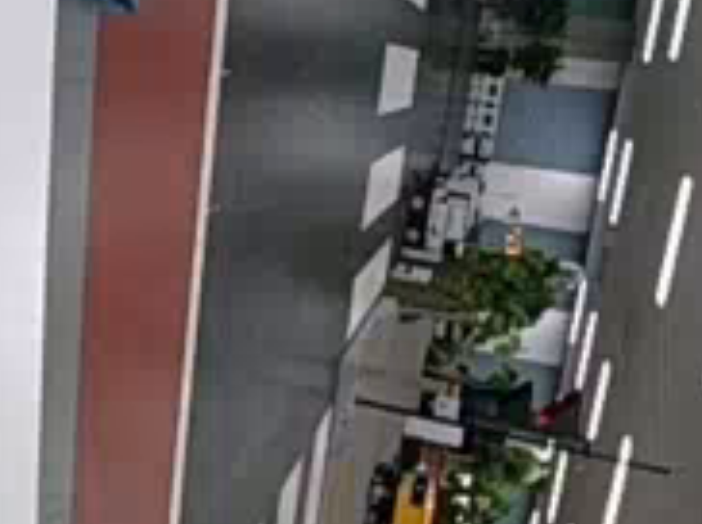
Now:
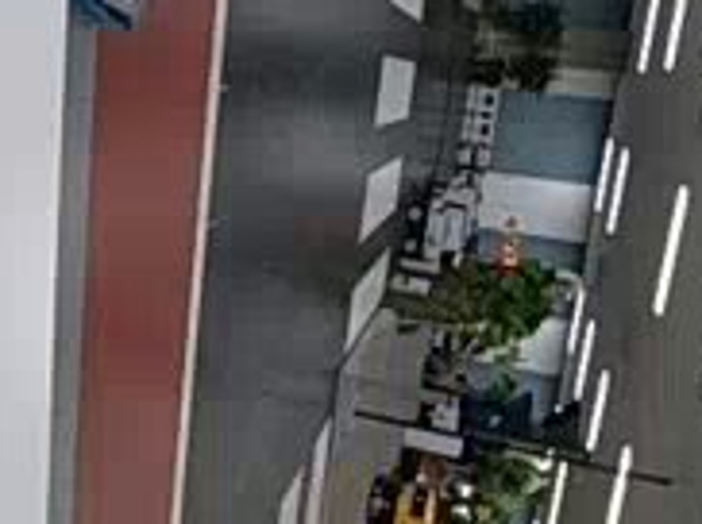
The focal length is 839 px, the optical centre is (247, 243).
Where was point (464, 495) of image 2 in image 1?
[465, 484]
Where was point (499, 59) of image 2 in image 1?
[503, 48]
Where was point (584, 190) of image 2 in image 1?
[587, 181]
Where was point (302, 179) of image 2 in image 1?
[304, 166]
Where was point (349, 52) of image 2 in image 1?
[350, 36]
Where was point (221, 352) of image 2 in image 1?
[222, 338]
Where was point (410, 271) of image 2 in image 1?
[412, 260]
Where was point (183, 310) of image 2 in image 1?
[183, 295]
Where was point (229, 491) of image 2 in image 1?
[229, 477]
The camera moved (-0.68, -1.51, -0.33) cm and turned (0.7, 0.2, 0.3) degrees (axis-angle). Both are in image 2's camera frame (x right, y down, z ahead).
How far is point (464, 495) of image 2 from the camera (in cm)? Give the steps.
In image 1: (465, 484)
Lens distortion: small
With the camera's turn undone = (465, 484) rotated by (-0.7, -0.2, -0.3) degrees = (464, 494)
Disparity in y = 494 - 495 = -1 px, too small to triangulate
Estimated depth ≈ 1068.2 cm
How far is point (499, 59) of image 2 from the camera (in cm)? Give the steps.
In image 1: (503, 48)
Lens distortion: small
With the camera's turn undone = (503, 48) rotated by (-0.7, -0.2, -0.3) degrees = (498, 58)
Disparity in x = 498 - 499 = -1 px, too small to triangulate
Estimated depth ≈ 1298.9 cm
